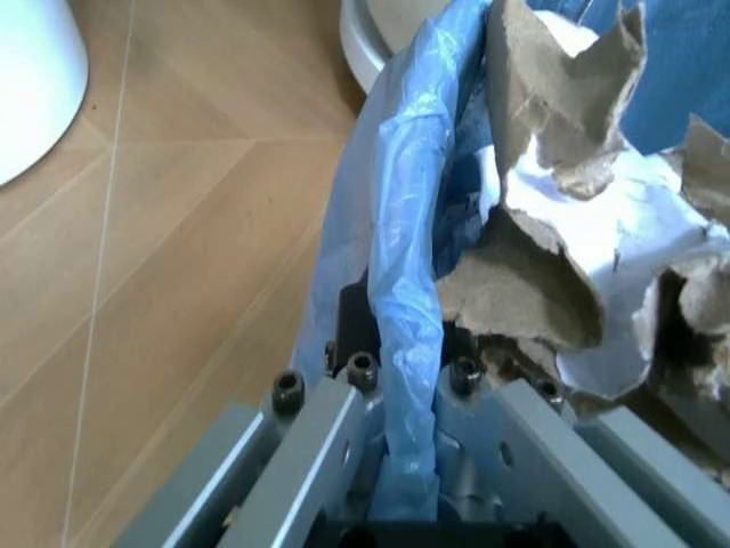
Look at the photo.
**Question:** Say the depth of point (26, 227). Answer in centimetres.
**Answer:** 47 centimetres

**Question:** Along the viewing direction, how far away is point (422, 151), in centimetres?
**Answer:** 10 centimetres

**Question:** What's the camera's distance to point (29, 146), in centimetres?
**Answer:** 48 centimetres

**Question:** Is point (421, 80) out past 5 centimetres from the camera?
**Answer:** Yes

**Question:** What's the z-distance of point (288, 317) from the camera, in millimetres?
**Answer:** 478 millimetres

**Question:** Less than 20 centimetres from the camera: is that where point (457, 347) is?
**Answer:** Yes

